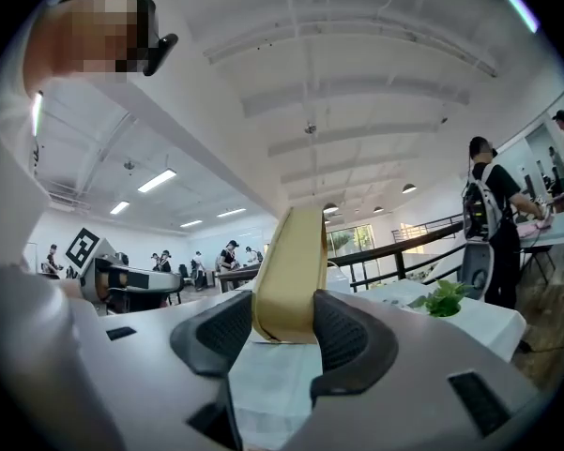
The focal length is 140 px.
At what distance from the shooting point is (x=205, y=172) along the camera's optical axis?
3724 mm

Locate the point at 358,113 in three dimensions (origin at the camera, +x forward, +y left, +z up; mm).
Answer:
(2482, -1754, 2570)

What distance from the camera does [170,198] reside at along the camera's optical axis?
4.467 meters

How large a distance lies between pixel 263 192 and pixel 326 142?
85.43 inches

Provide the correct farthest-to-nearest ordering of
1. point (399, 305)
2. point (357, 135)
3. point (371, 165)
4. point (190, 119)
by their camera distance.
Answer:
point (371, 165) → point (357, 135) → point (190, 119) → point (399, 305)

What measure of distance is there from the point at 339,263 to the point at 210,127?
180.9cm

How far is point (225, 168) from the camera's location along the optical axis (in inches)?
60.06

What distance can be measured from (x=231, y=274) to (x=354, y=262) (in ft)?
3.564

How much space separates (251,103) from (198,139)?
1.743m

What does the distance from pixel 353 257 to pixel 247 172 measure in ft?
6.125

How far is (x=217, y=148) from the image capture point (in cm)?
133.2

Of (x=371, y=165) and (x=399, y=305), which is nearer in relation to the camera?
(x=399, y=305)

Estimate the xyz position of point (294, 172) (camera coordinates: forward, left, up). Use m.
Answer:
(4.760, -0.426, 1.884)

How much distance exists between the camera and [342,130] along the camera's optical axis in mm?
3062

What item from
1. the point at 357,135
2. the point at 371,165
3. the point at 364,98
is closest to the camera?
the point at 364,98

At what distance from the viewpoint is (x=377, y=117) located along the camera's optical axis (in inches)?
100.51

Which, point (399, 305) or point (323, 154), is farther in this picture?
point (323, 154)

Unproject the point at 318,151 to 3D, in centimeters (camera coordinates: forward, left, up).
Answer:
(379.2, -107.8, 218.8)

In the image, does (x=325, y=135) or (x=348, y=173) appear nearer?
(x=325, y=135)

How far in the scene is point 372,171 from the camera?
4.867 metres

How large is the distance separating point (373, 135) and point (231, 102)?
3.553 m

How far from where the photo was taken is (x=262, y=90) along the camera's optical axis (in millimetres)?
1790

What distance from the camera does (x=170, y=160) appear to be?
2.814 meters
